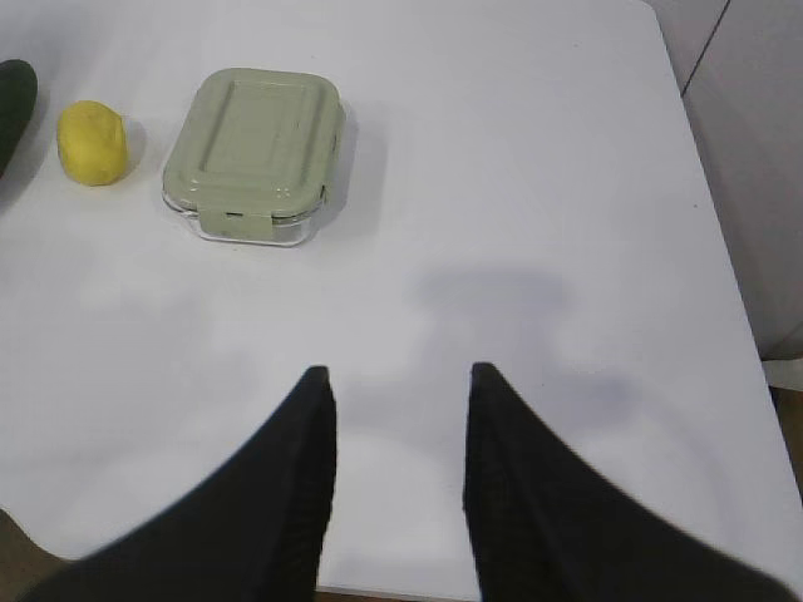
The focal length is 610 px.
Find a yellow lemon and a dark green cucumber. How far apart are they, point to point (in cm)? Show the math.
Yellow lemon: at (93, 151), depth ≈ 43.3 cm
Dark green cucumber: at (18, 78), depth ≈ 47.9 cm
Gap across the image ≈ 10.5 cm
Depth gap = 47.9 − 43.3 = 4.6 cm
Straight-line distance = √(gap across the image² + depth gap²) = √(10.5² + 4.6²) = 11.5 cm
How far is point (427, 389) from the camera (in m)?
0.38
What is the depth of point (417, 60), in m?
0.57
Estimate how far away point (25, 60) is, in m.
0.54
